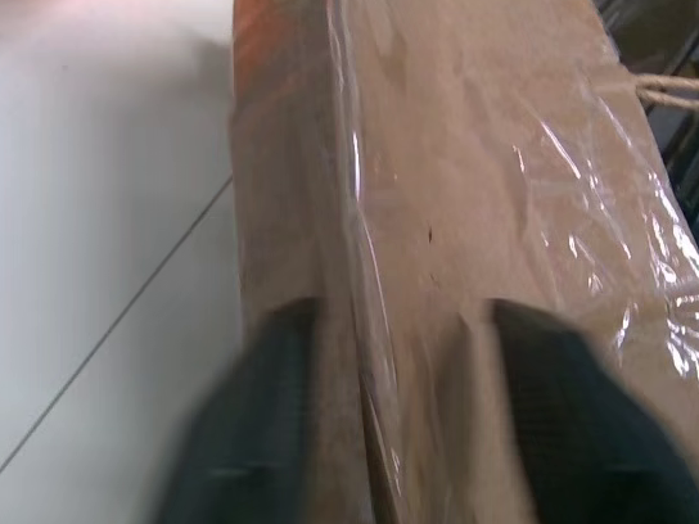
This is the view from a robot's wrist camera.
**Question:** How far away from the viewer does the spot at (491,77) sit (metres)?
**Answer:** 0.146

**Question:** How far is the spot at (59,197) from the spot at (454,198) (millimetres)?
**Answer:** 132

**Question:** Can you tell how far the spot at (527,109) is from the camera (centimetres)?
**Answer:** 14.3

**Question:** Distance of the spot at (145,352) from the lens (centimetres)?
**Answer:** 14.9

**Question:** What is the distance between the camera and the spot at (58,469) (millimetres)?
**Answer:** 135

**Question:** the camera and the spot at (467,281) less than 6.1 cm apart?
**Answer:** no

